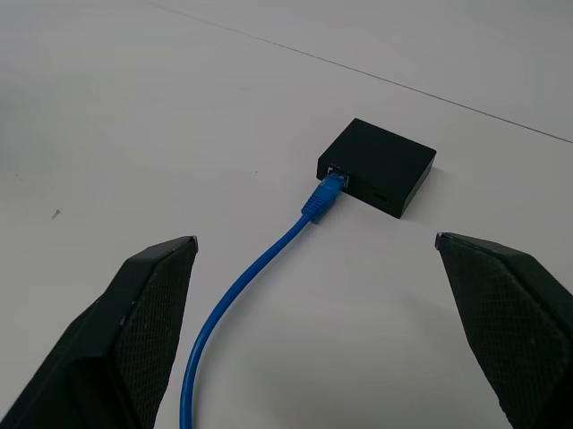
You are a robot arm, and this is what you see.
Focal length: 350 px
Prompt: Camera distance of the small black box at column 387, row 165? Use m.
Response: Estimated at 0.189 m.

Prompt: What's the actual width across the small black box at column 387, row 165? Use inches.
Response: That'd be about 2.1 in.

